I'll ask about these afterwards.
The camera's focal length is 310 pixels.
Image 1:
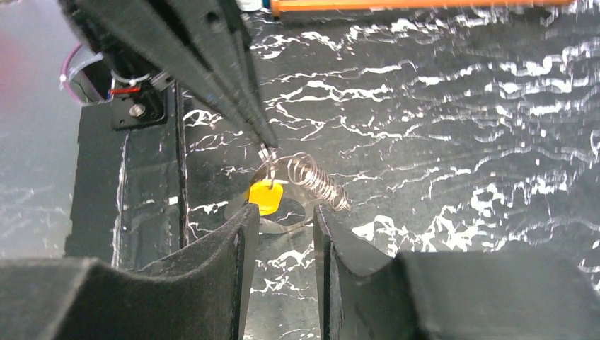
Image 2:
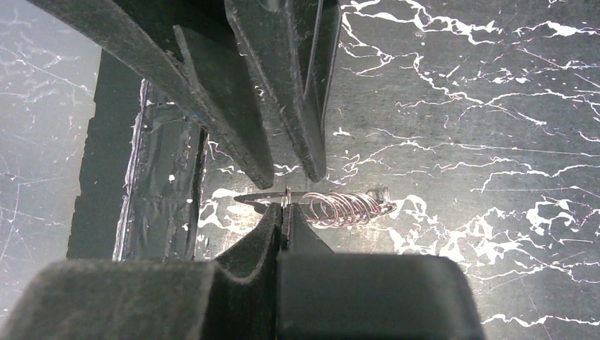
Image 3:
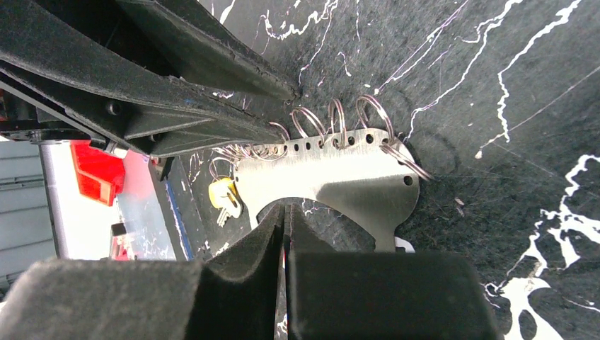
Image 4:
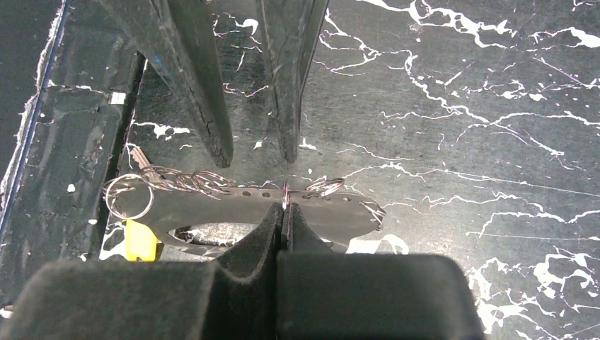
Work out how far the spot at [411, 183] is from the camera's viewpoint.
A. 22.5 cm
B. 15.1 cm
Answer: A. 22.5 cm
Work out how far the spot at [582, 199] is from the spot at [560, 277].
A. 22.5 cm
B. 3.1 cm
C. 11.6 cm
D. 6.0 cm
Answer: D. 6.0 cm
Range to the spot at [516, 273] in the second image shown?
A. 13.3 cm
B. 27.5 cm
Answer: B. 27.5 cm
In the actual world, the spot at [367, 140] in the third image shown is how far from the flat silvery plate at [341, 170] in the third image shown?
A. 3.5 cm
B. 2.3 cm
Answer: B. 2.3 cm
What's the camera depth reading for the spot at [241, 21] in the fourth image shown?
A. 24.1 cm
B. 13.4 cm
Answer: A. 24.1 cm
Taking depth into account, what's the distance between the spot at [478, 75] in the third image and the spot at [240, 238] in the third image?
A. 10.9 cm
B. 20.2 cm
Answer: B. 20.2 cm
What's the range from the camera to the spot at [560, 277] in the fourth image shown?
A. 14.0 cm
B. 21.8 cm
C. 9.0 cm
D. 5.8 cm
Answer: B. 21.8 cm
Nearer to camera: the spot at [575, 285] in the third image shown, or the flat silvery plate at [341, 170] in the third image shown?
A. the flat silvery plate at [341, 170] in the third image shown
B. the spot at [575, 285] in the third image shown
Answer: B. the spot at [575, 285] in the third image shown
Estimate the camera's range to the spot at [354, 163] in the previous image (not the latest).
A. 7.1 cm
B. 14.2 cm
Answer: B. 14.2 cm
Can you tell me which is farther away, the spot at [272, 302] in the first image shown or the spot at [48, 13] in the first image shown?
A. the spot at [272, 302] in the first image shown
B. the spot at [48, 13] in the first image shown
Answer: B. the spot at [48, 13] in the first image shown
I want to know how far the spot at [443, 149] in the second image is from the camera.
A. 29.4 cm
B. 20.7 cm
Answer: A. 29.4 cm
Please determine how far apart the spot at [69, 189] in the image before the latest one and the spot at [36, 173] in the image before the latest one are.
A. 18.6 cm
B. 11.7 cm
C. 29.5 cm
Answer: C. 29.5 cm
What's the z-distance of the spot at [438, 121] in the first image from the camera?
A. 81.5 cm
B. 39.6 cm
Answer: B. 39.6 cm
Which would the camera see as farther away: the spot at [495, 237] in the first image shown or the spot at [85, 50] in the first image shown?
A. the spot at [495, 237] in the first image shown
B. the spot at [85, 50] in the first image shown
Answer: B. the spot at [85, 50] in the first image shown
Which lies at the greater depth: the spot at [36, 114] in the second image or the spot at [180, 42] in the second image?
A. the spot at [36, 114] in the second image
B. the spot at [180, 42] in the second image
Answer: A. the spot at [36, 114] in the second image
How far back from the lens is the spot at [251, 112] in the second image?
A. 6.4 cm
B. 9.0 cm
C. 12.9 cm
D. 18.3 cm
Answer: C. 12.9 cm
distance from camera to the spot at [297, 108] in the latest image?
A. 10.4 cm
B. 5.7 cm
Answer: A. 10.4 cm
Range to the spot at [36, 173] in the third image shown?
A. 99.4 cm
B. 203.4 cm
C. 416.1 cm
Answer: B. 203.4 cm
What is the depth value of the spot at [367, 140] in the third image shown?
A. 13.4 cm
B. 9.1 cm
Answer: A. 13.4 cm
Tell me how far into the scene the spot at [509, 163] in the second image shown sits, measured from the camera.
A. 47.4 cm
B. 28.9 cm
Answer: B. 28.9 cm
